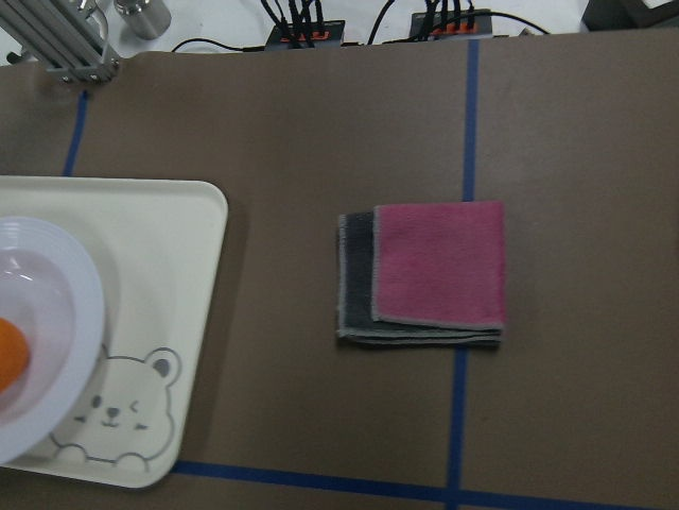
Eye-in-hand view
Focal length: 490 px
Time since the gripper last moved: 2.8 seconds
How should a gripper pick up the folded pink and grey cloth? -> Pinch it gently through all its layers so that it stays folded.
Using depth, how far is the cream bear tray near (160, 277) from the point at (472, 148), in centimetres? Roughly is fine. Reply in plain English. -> Roughly 30 cm in a straight line.
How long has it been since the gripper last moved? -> 2.8 seconds
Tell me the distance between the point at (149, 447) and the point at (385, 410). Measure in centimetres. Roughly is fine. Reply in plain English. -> It comes to 19 cm.
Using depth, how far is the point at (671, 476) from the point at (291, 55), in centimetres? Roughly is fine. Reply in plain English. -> approx 48 cm
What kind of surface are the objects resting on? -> A brown tabletop with blue lines
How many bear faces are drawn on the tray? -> There is one bear face on the tray.
